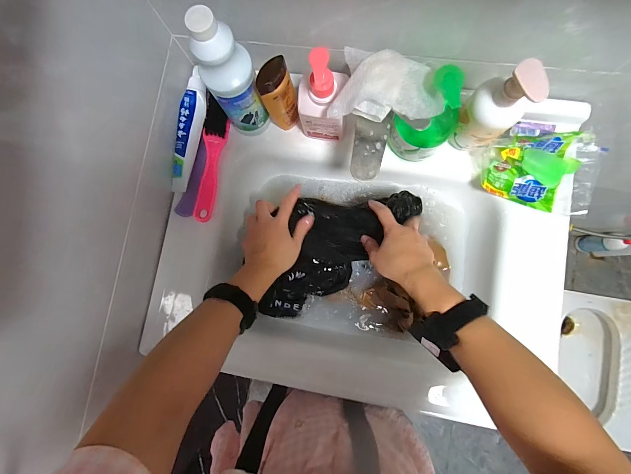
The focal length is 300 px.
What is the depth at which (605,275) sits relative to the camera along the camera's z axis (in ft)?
3.87

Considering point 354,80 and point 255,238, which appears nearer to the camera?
point 354,80

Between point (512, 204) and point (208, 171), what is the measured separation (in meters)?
0.47

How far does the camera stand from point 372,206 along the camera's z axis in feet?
1.45

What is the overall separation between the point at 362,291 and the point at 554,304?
0.893ft

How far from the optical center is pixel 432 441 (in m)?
1.14

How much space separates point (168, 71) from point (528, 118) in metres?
0.55

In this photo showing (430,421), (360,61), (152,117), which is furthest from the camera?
(430,421)

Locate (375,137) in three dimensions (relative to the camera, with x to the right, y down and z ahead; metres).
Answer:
(0.073, -0.121, 0.364)

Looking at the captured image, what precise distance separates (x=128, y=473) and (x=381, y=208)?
0.37 metres

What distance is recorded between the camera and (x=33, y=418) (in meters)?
0.32

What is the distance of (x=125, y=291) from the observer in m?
0.42

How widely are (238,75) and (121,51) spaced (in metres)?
0.14

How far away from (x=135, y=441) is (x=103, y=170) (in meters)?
0.29

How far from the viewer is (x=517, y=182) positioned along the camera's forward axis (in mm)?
452

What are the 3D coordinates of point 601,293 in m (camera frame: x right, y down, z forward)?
(1.145, 0.225, 1.193)

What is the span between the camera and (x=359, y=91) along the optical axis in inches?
13.34

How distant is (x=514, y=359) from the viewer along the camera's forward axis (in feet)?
0.89

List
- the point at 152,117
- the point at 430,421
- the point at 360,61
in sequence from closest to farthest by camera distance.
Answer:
1. the point at 360,61
2. the point at 152,117
3. the point at 430,421

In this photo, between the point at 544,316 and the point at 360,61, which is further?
the point at 544,316

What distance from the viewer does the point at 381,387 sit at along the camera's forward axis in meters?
0.47

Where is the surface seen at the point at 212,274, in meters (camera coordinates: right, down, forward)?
(-0.172, 0.062, 0.496)

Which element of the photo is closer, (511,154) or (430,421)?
(511,154)
